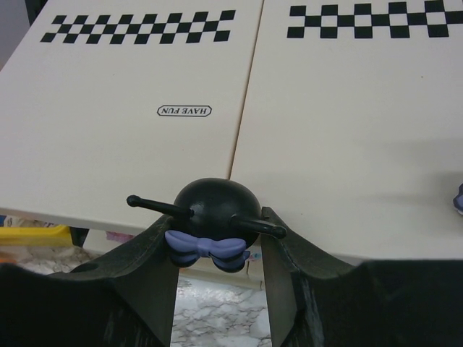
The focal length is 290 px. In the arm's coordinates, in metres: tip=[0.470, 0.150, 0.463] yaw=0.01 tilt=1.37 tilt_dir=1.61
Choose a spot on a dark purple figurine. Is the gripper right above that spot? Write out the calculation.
Dark purple figurine: at (215, 223)
Where the gripper would land: (221, 212)
Offset right in the picture ~ 0.004 m
Offset up in the picture ~ -0.016 m
Picture right, in the arm's axes = (cos(yaw), sin(yaw)) = (cos(0.01), sin(0.01)) = (1.000, 0.010)
Picture up, in the arm's axes = (-sin(yaw), cos(yaw)) = (-0.010, 1.000)
Move = offset right * picture right + offset up * picture up = 0.004 * (1.000, 0.010) + (-0.016) * (-0.010, 1.000) = (0.004, -0.016) m
Goal = tip + move = (0.470, 0.150) + (0.004, -0.016) = (0.474, 0.134) m
Distance to move = sqrt(0.004**2 + (-0.016)**2) = 0.016 m
Lined up (within 0.02 m)? 0.016 < 0.02, so yes
